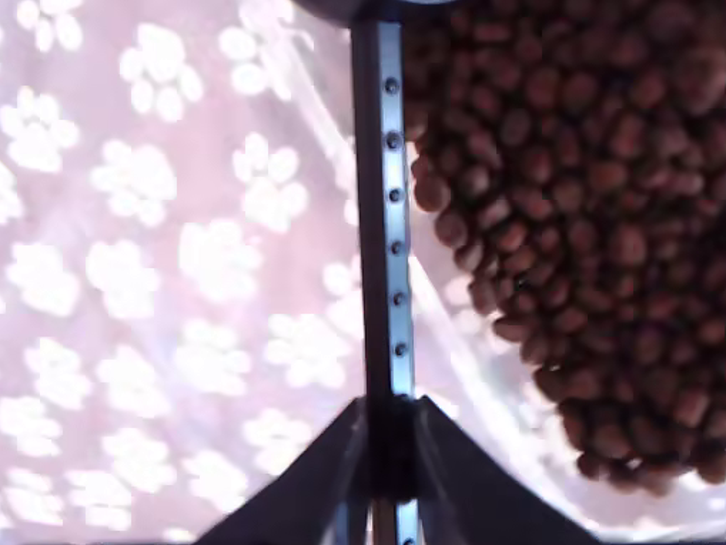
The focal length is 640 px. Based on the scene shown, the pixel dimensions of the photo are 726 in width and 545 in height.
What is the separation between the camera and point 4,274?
0.28 meters

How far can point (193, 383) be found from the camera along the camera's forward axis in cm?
26.5

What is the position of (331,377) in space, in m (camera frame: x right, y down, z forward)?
(-0.012, 0.039, 0.240)

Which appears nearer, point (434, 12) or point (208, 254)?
point (434, 12)

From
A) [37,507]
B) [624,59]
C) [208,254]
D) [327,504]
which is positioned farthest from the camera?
[37,507]

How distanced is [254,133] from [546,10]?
0.357 feet

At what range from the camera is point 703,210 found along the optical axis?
0.14m

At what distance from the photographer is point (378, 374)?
11.6 centimetres

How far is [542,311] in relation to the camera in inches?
6.38

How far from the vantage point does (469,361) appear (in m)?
0.22

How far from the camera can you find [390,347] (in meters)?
0.11

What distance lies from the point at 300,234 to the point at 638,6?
12.8 centimetres

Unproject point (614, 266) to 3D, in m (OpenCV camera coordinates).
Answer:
(0.061, -0.002, 0.156)

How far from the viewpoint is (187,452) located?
0.28 metres

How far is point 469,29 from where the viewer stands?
0.510 ft

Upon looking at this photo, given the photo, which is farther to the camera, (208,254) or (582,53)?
(208,254)

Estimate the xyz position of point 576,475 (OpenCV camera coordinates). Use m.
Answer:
(0.072, 0.068, 0.216)

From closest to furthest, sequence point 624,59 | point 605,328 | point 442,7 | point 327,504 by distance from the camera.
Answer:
point 327,504 → point 442,7 → point 624,59 → point 605,328

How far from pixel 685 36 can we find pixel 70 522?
1.083ft

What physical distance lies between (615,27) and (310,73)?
0.329 feet

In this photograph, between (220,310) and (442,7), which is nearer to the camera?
(442,7)

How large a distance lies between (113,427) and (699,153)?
0.26m
